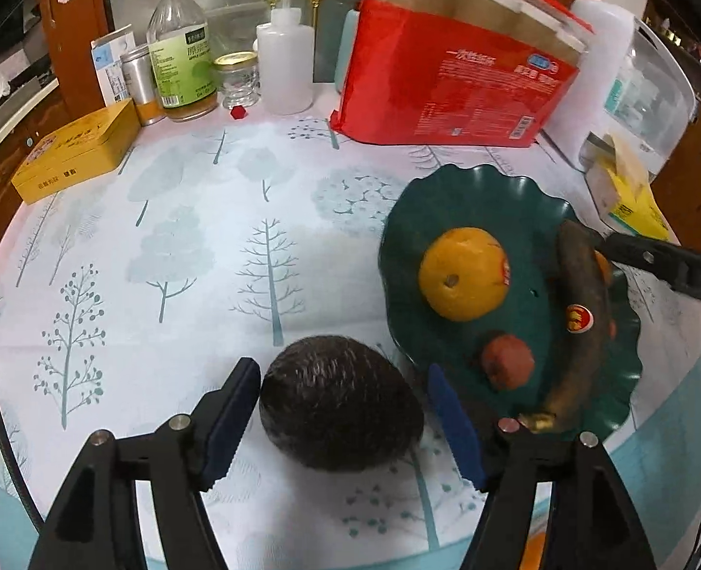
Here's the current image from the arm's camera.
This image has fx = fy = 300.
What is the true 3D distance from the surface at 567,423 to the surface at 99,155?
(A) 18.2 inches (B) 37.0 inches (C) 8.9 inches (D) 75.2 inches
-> (A) 18.2 inches
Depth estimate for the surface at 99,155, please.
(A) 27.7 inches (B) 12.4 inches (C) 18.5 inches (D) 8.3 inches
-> (D) 8.3 inches
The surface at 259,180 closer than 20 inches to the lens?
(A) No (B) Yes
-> (B) Yes
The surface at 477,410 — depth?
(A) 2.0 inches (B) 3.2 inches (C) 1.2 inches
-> (B) 3.2 inches
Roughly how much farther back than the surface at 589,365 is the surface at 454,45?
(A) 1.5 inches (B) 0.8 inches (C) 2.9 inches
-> (A) 1.5 inches
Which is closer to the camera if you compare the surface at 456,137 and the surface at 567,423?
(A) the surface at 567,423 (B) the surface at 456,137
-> (A) the surface at 567,423
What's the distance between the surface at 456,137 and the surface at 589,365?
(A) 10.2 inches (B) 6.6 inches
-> (A) 10.2 inches
